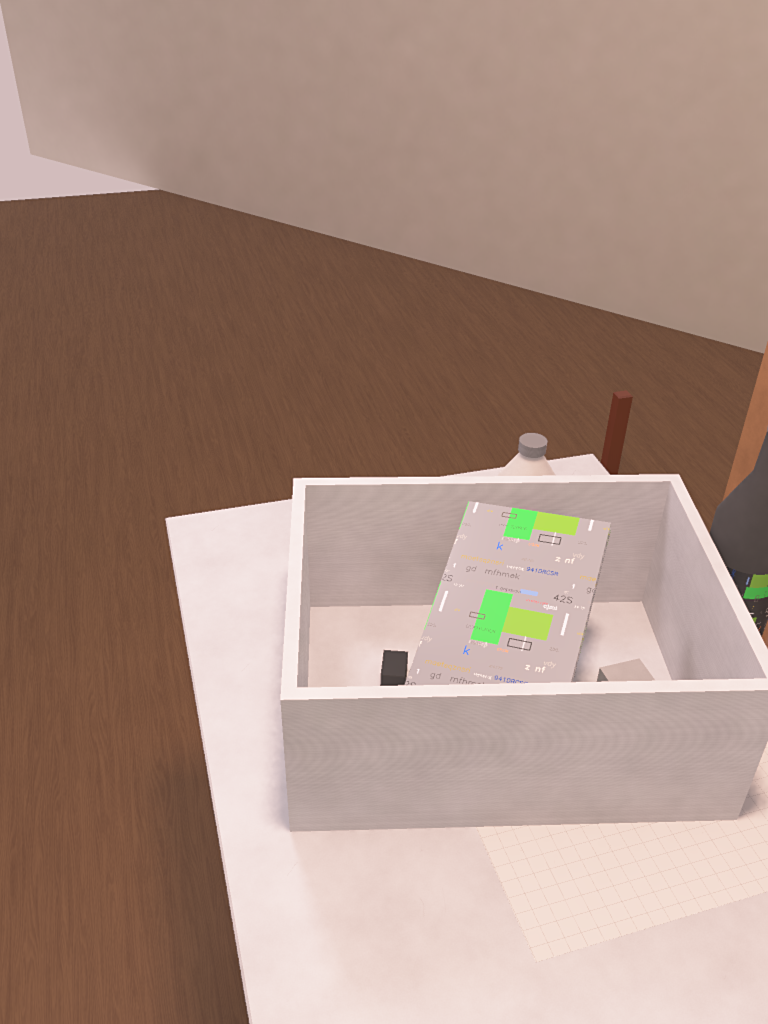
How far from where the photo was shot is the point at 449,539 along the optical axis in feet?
3.345

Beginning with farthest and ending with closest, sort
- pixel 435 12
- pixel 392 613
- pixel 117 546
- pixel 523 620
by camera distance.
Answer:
pixel 435 12 → pixel 117 546 → pixel 392 613 → pixel 523 620

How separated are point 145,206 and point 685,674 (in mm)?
4450

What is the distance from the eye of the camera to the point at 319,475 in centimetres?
291.4

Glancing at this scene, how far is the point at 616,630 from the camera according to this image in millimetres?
1047

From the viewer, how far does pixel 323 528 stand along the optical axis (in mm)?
1004

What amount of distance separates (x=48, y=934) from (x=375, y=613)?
1109 millimetres

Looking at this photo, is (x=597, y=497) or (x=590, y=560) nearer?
(x=590, y=560)

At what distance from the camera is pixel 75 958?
1696 millimetres

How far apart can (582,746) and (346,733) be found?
0.641 ft

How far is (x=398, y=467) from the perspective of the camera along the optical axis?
295.6 cm

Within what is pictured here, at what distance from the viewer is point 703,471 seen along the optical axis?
2.965 meters

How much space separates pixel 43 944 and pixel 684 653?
1.349 meters

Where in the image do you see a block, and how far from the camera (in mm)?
(394, 668), 961 mm

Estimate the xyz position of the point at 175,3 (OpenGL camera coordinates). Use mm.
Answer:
(-949, 2314, -4348)

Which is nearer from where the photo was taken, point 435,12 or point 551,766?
point 551,766

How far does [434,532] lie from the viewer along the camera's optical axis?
1.013 metres

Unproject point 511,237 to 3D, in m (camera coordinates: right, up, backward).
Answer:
(0.530, 1.141, -3.970)
